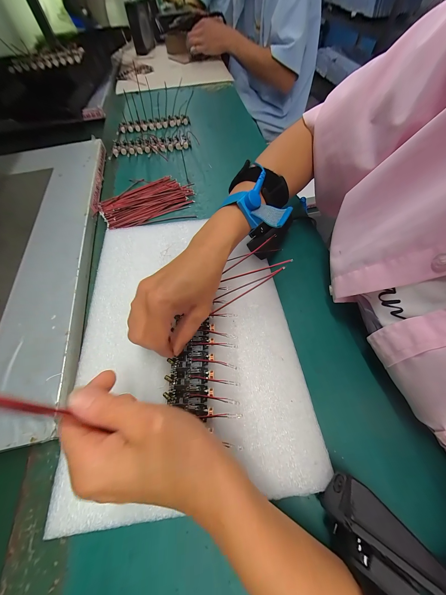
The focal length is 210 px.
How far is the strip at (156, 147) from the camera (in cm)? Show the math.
Edge pixels: (112, 148), (190, 141)
True span ≈ 16.2 cm
Span in pixels = √((190 − 112)² + (148 − 141)²) = 78 px
Depth = focal length × true span / span in pixels = 210 × 16.2 / 78 = 43.6 cm
